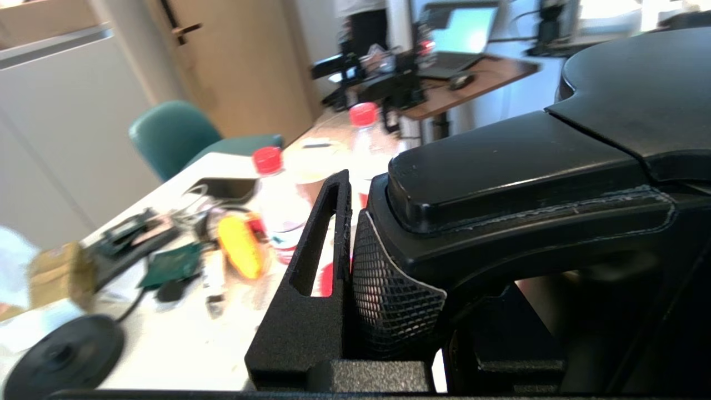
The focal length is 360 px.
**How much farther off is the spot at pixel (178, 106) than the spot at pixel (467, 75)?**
0.36 meters

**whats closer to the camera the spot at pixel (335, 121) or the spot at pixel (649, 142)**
the spot at pixel (649, 142)

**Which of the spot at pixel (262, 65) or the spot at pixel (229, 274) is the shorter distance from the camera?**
the spot at pixel (229, 274)

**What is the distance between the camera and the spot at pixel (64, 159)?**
1.55 meters

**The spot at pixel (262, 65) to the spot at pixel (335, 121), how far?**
0.81 meters

